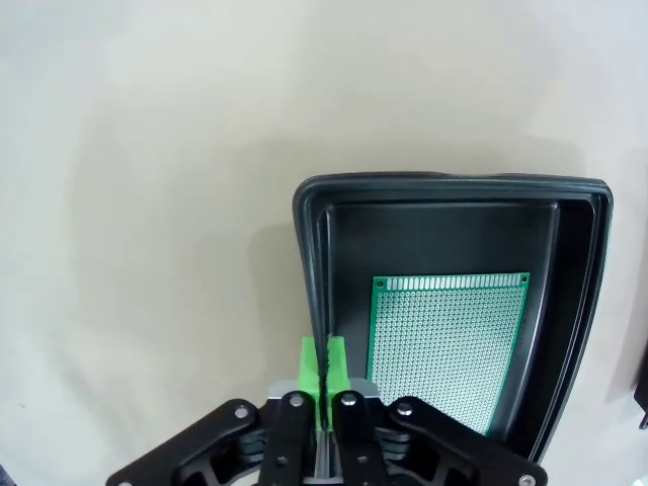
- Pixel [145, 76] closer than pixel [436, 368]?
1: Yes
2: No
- 1
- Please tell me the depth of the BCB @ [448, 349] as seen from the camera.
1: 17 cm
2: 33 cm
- 1
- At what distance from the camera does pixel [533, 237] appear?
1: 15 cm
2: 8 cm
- 1
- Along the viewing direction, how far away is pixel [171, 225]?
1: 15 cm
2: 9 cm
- 1
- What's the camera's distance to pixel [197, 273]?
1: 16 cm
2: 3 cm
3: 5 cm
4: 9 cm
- 1
